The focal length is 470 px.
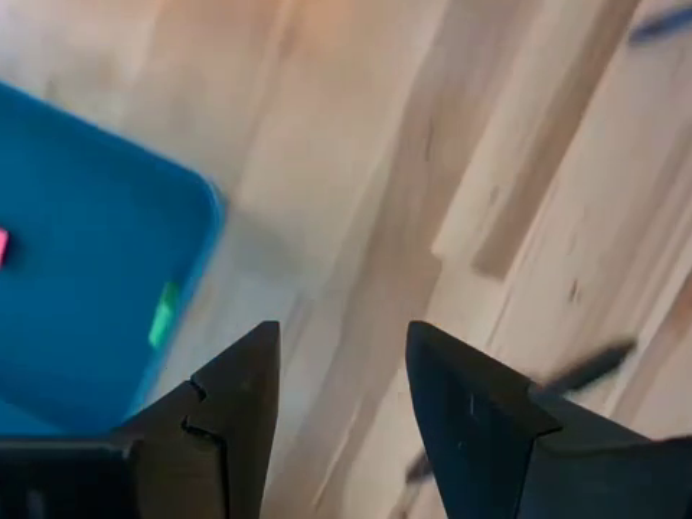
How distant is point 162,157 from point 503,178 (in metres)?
0.182

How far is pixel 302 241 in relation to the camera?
0.253 m

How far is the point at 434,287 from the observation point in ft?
0.850

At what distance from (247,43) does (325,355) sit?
17.1cm

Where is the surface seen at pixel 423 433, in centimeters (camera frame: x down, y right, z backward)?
(3.5, 1.5, -9.5)

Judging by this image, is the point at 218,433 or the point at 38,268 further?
the point at 38,268

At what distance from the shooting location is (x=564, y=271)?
261mm

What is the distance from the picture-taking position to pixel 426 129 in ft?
0.815

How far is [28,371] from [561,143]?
321 millimetres

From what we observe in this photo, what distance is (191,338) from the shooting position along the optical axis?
25.6cm

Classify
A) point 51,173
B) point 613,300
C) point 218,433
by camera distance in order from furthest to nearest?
point 613,300, point 51,173, point 218,433

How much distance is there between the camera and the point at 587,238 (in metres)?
0.260

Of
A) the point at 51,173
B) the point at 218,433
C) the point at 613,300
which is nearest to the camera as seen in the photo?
the point at 218,433

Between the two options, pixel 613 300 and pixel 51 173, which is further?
pixel 613 300

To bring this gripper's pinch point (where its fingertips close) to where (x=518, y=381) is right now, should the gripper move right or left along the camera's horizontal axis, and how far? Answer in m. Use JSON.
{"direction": "right", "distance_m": 0.026}

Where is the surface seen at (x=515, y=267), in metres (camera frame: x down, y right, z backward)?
(0.004, 0.091, -0.260)

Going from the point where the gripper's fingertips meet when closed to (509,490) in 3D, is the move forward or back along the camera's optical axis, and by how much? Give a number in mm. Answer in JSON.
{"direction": "back", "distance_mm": 43}

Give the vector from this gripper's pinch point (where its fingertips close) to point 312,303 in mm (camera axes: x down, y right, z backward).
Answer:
(4, -20, -147)

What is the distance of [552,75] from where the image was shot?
248 millimetres

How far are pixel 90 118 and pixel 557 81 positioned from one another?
24.5 cm

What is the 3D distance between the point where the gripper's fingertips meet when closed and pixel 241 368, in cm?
3.7

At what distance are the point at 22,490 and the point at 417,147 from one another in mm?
237

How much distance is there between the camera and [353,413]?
0.266 m

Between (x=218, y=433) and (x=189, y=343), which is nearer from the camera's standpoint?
(x=218, y=433)

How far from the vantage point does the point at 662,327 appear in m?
0.268

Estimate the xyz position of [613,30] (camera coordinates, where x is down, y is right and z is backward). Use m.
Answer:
(-0.116, 0.135, -0.247)

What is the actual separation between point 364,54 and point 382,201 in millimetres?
76
